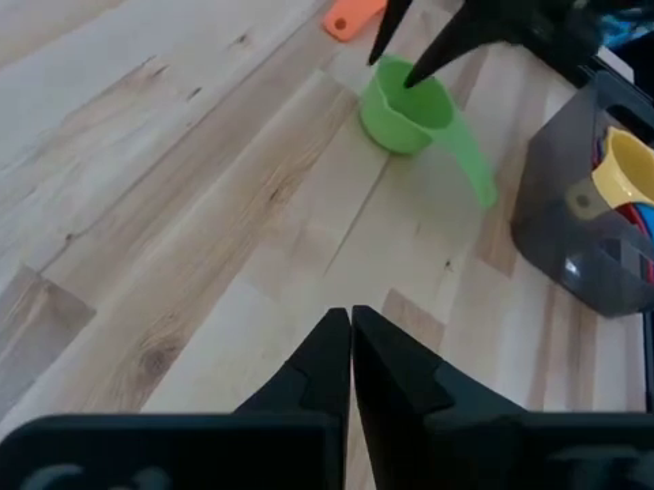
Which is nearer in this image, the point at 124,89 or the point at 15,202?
the point at 15,202

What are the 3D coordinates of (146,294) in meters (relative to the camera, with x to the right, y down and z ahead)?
(-0.092, 0.025, 0.221)

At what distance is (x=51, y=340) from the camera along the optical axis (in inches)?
7.59

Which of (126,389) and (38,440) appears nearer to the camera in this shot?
(38,440)

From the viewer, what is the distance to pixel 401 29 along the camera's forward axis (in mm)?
452

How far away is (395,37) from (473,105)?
10.2 centimetres

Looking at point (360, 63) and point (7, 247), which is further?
point (360, 63)

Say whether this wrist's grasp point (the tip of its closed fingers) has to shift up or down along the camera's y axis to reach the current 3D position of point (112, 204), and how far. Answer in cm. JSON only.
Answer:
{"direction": "up", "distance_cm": 4.2}

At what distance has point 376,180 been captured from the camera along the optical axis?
1.100ft

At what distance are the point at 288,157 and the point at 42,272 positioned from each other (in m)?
0.17

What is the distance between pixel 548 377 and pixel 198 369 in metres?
0.25

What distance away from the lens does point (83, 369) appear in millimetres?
194

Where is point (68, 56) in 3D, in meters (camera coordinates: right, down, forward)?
(-0.160, -0.117, 0.265)

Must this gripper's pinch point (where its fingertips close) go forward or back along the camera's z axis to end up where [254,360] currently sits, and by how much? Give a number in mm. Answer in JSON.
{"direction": "forward", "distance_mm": 121}

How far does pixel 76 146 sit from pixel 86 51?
75mm

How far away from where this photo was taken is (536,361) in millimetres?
321

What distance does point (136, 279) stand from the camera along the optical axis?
22.2 cm

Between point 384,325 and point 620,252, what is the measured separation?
1.033ft

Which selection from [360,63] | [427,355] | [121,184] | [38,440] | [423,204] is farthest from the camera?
[360,63]

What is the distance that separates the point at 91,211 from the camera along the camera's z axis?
0.748 ft

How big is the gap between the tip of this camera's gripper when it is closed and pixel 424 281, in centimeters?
20.9

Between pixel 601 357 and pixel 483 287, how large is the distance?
0.388 feet

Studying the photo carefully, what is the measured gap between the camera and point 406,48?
17.32 inches

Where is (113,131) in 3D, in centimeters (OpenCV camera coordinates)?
(-12.6, -6.7, 25.5)

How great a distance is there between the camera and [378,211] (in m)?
0.32

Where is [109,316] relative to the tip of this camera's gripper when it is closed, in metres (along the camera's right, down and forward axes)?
(-0.111, 0.014, 0.099)

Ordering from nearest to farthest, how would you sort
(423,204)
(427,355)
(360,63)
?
(427,355)
(423,204)
(360,63)
